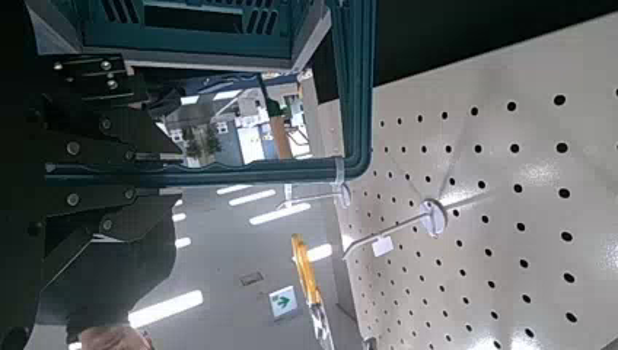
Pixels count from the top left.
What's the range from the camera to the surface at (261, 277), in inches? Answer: It's roughly 143.1 in from the lens.
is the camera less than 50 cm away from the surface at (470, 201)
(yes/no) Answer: yes
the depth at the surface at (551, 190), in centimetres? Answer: Roughly 20.2 cm from the viewpoint.
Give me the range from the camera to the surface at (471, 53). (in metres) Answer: I'd say 0.250 m.
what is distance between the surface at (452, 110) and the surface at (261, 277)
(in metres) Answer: The distance is about 3.649 m.
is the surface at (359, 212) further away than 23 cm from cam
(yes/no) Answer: yes
